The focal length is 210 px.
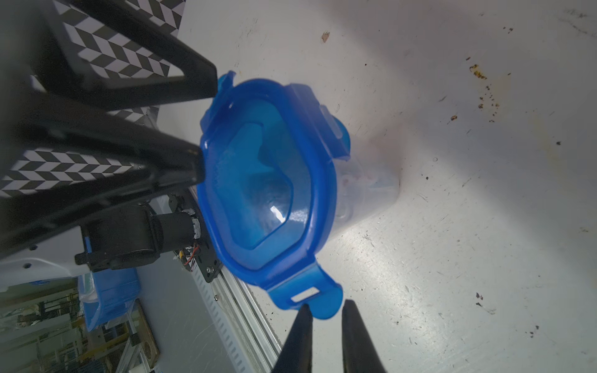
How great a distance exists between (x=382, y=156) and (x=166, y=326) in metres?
0.624

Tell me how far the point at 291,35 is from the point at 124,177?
0.864 feet

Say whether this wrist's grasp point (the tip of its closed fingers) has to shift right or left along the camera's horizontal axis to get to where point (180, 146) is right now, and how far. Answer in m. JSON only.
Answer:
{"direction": "left", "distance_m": 0.047}

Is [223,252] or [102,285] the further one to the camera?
[102,285]

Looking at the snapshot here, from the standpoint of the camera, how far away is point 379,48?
20.3 centimetres

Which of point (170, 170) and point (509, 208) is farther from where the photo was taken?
point (509, 208)

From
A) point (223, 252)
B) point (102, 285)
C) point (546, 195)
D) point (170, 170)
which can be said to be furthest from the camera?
point (102, 285)

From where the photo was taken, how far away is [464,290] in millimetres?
173

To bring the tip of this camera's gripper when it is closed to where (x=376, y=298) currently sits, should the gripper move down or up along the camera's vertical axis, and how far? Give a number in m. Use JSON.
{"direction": "down", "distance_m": 0.048}

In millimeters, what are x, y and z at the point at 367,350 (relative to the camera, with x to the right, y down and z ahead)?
(16, 46, 65)

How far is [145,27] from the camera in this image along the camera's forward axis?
0.088 meters

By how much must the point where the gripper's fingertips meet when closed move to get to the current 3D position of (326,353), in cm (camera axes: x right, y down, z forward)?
(1.2, 12.5, 15.2)

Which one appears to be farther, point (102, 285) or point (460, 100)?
point (102, 285)

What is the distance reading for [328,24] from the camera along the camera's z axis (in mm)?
232

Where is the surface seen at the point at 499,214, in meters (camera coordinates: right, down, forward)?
(0.141, 0.013, 0.159)

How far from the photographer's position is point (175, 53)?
0.095m

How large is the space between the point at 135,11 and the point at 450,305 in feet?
0.872

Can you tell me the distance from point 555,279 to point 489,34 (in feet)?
0.572

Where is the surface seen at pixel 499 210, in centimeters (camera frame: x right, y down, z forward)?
(14.1, 1.1, 15.9)

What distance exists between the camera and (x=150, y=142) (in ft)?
0.216

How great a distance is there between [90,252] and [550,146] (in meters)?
0.480

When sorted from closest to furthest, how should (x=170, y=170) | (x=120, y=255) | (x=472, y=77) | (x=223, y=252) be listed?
(x=170, y=170)
(x=223, y=252)
(x=472, y=77)
(x=120, y=255)

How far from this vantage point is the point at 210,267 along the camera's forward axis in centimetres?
36.0

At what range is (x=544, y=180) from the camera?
146 mm

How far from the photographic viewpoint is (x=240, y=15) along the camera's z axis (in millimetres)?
311

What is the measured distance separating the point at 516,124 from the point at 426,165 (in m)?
0.064

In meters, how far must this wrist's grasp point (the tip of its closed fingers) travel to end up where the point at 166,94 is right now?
0.127
